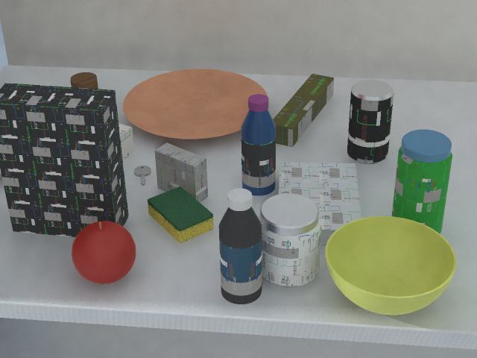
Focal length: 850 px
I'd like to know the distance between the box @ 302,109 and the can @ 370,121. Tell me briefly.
About 0.16 m, straight-line.
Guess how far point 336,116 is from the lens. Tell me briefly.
1.49 m, roughly.
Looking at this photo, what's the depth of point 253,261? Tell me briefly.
Roughly 1.06 m.
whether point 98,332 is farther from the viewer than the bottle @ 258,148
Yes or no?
Yes
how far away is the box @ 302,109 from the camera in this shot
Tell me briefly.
1.44 m or so.
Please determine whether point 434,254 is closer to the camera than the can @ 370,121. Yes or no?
Yes
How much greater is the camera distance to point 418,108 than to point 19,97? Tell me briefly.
Point 418,108 is 0.39 m farther back.
